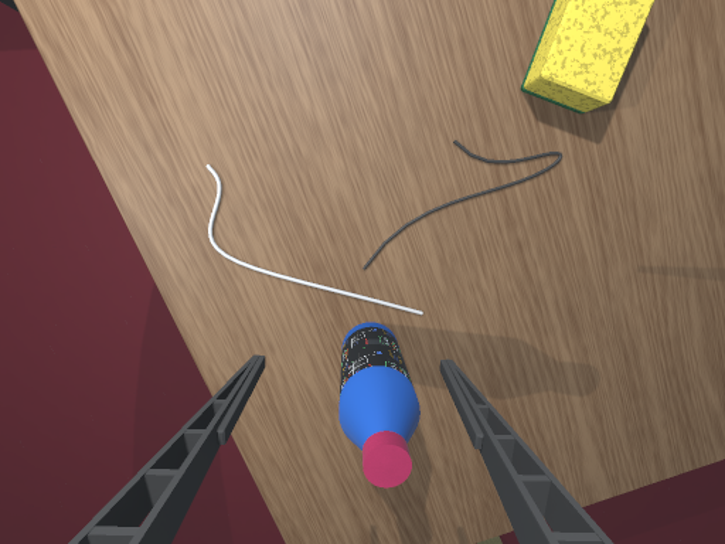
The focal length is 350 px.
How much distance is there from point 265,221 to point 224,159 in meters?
0.071

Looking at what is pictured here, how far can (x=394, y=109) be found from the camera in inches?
13.28

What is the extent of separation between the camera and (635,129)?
35.0 cm

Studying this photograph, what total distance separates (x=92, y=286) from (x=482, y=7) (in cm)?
151.1

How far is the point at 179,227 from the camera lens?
0.350m

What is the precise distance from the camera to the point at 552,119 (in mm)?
345

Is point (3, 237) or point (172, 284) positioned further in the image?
point (3, 237)

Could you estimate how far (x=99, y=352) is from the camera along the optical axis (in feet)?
4.409

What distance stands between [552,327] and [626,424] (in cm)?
16.0

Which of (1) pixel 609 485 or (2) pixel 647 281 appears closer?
(2) pixel 647 281

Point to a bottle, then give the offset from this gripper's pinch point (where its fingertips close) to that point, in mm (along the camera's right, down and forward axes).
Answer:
(378, 403), offset (15, 57, 111)

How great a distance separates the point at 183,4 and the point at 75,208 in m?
1.266

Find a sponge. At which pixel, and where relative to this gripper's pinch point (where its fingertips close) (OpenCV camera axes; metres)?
[585, 51], offset (0.194, -0.222, 0.167)

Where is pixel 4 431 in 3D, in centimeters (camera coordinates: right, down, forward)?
(-143.3, 63.8, 139.1)

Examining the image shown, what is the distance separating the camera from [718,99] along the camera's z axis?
347 millimetres

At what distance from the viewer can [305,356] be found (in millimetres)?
382

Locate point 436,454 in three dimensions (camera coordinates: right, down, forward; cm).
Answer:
(8.8, 21.6, 41.2)

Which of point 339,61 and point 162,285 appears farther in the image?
point 162,285

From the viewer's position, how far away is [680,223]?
0.370 meters
